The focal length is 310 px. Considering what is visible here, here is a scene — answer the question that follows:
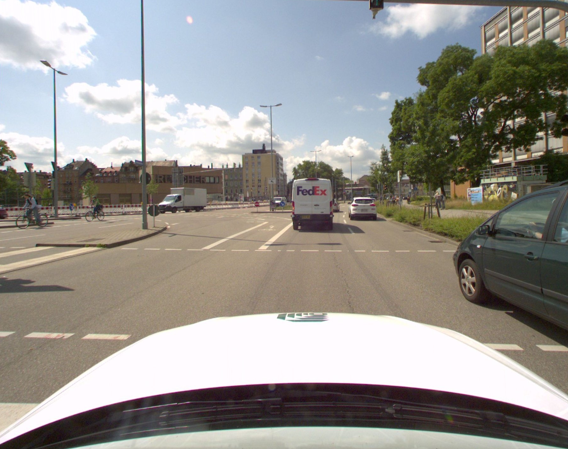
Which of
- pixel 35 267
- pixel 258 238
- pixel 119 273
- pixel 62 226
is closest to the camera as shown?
pixel 119 273

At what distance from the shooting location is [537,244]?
3.20 m

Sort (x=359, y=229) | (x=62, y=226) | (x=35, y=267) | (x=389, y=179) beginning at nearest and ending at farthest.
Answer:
(x=35, y=267)
(x=359, y=229)
(x=62, y=226)
(x=389, y=179)

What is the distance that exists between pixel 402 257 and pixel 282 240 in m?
4.82

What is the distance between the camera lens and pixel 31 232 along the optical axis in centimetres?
1540

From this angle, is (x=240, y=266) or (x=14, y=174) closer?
(x=240, y=266)

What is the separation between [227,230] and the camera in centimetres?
1563

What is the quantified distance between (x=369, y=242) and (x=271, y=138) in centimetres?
2648

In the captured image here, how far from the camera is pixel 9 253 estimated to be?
9.01 meters

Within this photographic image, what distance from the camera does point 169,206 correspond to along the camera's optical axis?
3615 cm

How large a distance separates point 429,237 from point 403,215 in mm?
6853

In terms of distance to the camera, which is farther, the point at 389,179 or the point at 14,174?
the point at 14,174

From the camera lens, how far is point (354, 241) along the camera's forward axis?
1112cm

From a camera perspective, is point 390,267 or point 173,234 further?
point 173,234

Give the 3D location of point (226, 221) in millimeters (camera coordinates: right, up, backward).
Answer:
(-3850, 238, -20961)

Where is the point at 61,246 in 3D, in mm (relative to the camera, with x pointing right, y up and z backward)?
(-7046, -639, -10229)

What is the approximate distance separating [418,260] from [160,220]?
19.1 m

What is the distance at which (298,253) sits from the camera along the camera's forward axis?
28.6ft

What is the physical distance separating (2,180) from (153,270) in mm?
95561

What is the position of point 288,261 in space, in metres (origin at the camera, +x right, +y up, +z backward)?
(0.12, -0.89, -7.87)

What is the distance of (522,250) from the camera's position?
10.9ft

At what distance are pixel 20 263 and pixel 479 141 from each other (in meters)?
38.2

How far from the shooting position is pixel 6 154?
246 feet
